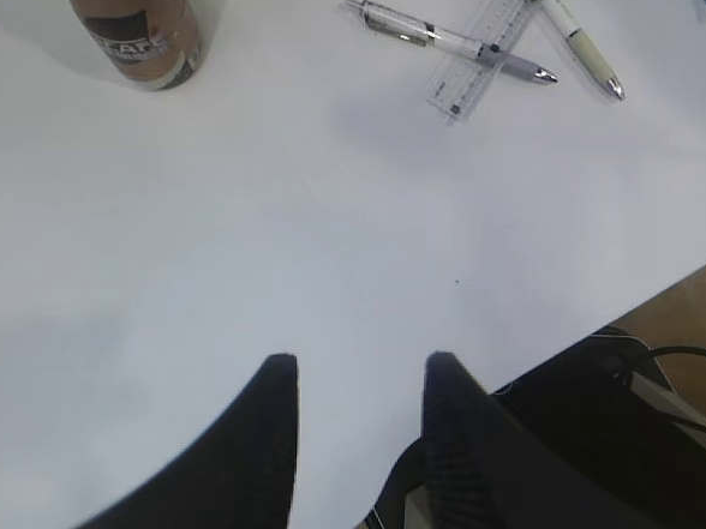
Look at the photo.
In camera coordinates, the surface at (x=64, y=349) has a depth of 0.362 m.
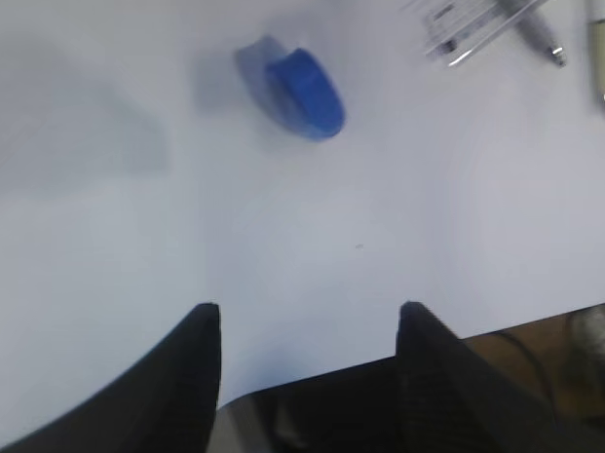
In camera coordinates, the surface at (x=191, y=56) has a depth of 0.207 m.
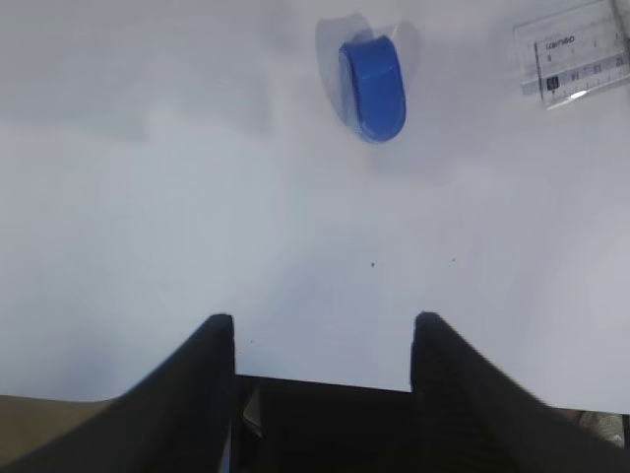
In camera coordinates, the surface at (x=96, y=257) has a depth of 0.223 m.
